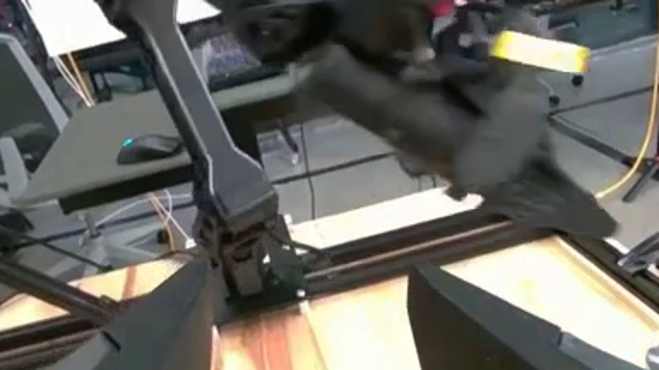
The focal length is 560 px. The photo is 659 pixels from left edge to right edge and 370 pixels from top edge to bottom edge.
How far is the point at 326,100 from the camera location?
367mm

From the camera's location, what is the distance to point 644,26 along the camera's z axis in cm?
387.5

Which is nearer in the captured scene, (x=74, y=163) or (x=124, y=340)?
(x=124, y=340)

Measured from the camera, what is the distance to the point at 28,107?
6.236 ft

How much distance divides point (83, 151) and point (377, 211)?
0.66 m

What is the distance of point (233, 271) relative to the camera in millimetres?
610

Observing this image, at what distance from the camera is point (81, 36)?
297.6cm

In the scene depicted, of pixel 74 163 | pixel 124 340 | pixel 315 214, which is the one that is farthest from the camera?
pixel 315 214

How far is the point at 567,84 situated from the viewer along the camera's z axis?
3613 mm

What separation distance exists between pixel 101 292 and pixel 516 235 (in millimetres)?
534

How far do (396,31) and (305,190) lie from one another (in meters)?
2.58

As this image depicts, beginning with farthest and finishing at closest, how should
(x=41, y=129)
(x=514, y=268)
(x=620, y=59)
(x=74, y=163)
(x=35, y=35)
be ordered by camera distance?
(x=620, y=59) → (x=35, y=35) → (x=41, y=129) → (x=74, y=163) → (x=514, y=268)

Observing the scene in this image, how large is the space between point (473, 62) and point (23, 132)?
6.782ft

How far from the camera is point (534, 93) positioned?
12.50 inches

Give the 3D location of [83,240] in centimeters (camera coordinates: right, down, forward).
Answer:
(-119.6, 27.0, 257.7)

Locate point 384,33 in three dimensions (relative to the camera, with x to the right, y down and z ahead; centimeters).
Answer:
(3.1, -8.9, 33.1)

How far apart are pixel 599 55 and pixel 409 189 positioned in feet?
6.70

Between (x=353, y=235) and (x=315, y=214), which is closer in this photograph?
(x=353, y=235)

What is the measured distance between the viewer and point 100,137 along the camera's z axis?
3.829 feet

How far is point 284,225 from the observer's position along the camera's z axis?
729 mm

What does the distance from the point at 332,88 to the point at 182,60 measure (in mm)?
261

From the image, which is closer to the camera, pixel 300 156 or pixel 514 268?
pixel 514 268

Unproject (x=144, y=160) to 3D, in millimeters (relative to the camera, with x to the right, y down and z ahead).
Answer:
(-334, -45, 971)
